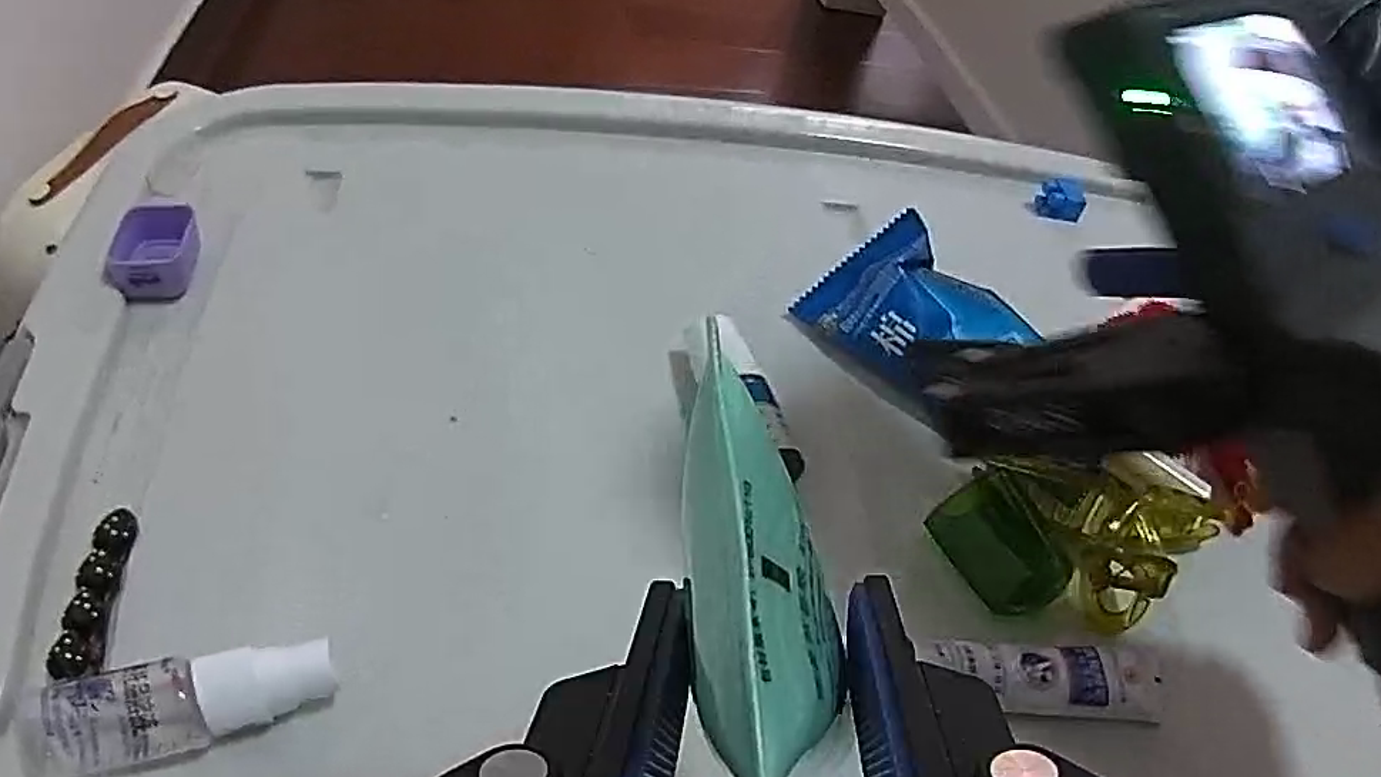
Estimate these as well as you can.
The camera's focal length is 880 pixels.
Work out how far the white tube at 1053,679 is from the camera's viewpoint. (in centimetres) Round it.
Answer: Around 24 centimetres.
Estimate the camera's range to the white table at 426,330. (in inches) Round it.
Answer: Around 11 inches.
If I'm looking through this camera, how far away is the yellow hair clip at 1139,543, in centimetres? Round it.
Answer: Around 28 centimetres.
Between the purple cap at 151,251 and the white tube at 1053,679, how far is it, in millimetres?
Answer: Around 336 millimetres.
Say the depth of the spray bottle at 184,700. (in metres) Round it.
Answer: Around 0.18 metres.
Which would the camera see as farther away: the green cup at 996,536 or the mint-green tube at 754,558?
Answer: The green cup.
